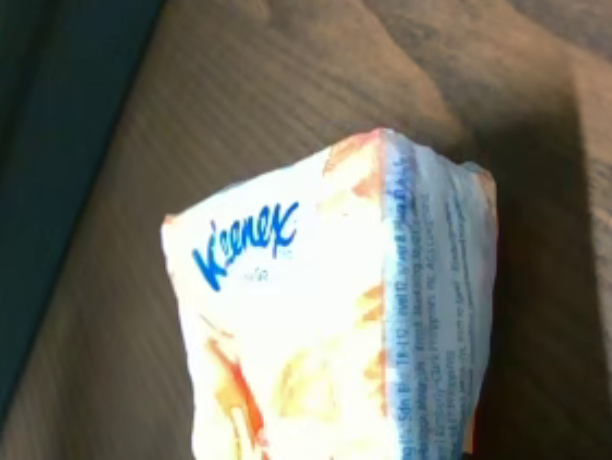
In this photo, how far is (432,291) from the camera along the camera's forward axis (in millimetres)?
84

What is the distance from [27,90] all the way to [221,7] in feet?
0.208

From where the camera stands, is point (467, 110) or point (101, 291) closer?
point (467, 110)

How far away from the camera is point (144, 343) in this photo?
0.189m

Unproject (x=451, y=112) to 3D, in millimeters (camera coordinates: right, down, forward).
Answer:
(25, -20, 118)

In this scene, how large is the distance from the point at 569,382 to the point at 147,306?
0.128 metres

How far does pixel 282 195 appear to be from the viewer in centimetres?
10.0

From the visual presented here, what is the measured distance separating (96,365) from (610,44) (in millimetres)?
168

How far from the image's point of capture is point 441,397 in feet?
0.267

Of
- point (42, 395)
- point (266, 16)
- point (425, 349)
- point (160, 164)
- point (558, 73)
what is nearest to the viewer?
point (425, 349)

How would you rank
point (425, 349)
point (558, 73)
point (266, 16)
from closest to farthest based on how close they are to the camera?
point (425, 349)
point (558, 73)
point (266, 16)

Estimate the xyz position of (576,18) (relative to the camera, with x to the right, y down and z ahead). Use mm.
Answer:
(40, -31, 101)

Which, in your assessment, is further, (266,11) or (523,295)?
(266,11)

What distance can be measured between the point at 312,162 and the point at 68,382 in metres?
0.159

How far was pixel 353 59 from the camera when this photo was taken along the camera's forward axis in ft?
0.467

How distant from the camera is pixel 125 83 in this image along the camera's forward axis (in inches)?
9.10

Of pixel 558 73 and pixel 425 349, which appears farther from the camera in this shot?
pixel 558 73

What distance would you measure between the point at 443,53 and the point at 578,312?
0.053 m

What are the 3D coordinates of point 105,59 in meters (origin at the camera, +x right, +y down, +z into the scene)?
(-0.060, -0.051, 0.223)

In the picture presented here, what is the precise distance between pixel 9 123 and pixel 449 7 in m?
0.143

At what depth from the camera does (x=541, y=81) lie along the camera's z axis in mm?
104

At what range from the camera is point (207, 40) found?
19.6 cm

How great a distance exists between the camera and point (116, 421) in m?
0.194
